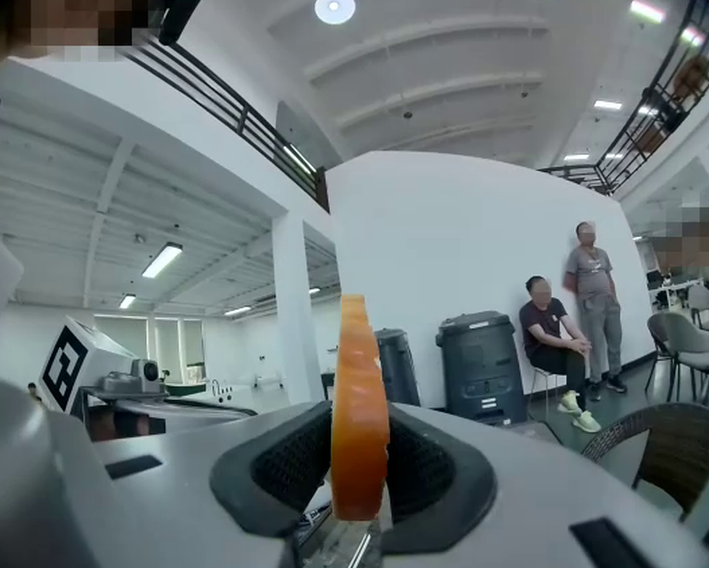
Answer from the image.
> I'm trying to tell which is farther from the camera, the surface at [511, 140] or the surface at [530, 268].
The surface at [511, 140].
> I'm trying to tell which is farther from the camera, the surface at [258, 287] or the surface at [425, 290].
The surface at [258, 287].
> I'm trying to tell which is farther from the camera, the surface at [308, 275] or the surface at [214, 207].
The surface at [308, 275].
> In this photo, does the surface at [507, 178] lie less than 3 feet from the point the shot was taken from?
No.
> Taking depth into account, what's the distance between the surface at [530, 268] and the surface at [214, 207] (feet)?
Approximately 11 feet.
